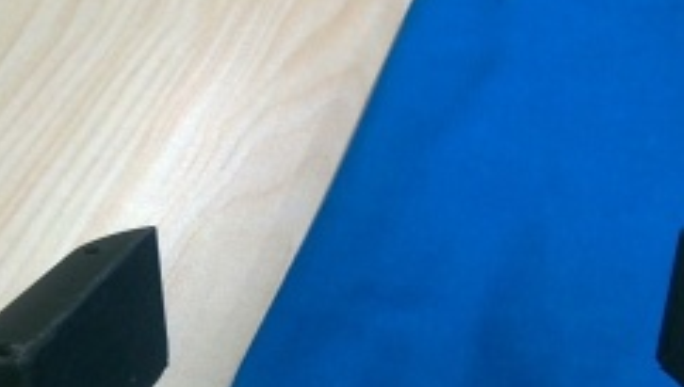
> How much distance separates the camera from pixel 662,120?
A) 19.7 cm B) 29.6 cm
A
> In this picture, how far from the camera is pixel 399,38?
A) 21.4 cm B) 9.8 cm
A
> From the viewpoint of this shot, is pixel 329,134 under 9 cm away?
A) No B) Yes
A
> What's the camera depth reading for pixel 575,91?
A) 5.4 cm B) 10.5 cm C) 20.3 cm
C
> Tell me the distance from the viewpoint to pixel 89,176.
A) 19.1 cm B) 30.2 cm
A
